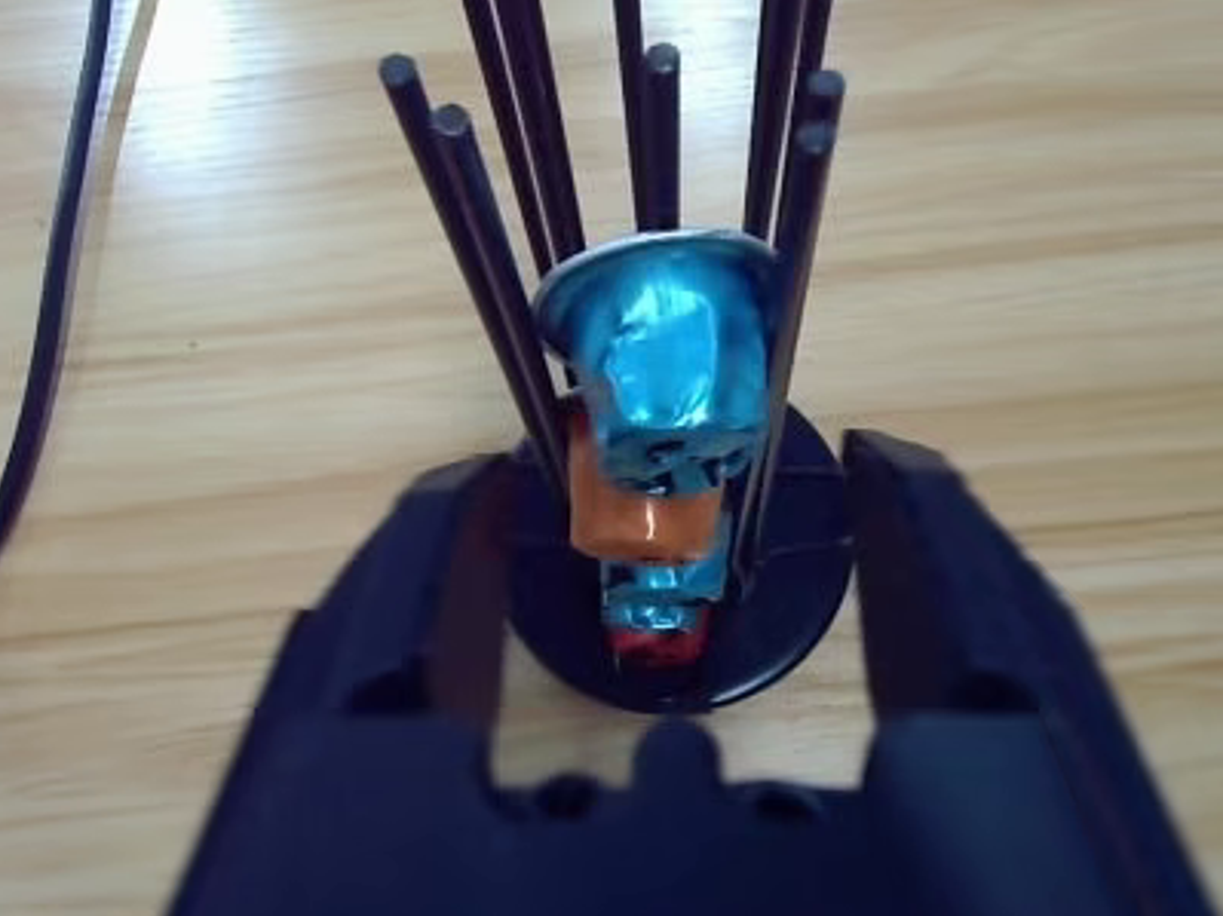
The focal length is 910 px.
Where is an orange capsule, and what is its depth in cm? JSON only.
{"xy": [617, 522], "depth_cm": 14.0}
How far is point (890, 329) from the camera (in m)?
0.305
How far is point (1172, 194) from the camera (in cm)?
32.1
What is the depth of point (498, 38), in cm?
11.7
